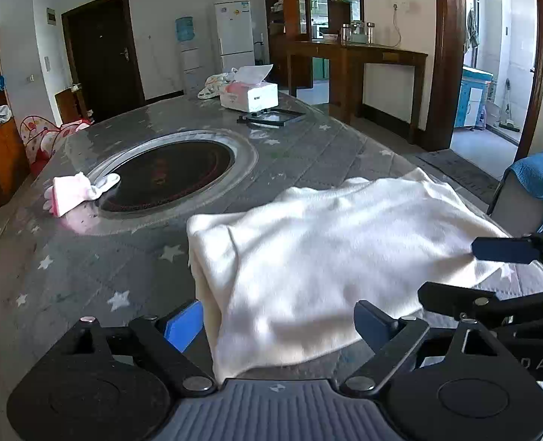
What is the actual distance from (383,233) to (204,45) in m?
4.30

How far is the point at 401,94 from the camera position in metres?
1.97

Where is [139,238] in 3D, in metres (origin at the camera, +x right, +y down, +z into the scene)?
(-0.143, 0.018, 0.277)

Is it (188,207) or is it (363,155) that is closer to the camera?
(188,207)

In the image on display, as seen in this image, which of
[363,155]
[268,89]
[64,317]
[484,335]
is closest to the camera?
[484,335]

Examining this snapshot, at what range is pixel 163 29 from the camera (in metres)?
3.16

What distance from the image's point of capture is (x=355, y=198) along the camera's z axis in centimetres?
26.4

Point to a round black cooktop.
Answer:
[172,172]

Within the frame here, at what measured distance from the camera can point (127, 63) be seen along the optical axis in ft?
10.85

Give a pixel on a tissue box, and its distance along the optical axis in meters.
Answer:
(248, 94), 0.552 meters

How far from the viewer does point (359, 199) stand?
26.2 centimetres

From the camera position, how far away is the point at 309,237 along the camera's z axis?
223 millimetres

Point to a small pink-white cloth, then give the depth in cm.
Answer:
(74, 194), 33.9 cm

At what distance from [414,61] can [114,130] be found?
1.94 meters

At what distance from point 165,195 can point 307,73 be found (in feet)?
13.01

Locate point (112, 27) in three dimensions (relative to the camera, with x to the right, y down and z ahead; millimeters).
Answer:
(-2358, -2896, 2874)

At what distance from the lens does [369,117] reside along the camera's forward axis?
245.4 cm

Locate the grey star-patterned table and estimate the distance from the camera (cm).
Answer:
[89, 265], 24.9 cm

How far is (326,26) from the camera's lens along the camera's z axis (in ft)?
10.67

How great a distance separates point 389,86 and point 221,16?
8.221ft

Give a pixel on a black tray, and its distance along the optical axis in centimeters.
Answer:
(272, 116), 53.9 centimeters

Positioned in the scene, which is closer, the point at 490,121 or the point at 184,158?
the point at 184,158

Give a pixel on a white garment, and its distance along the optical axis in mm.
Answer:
(314, 250), 211 mm
